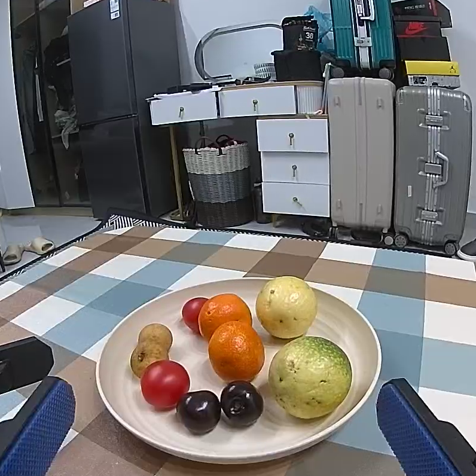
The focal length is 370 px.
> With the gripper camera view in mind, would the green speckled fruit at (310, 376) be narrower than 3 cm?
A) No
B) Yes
A)
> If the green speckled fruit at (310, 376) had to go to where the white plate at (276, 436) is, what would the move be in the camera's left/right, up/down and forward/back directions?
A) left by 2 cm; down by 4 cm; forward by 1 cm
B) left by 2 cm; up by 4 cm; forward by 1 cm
A)
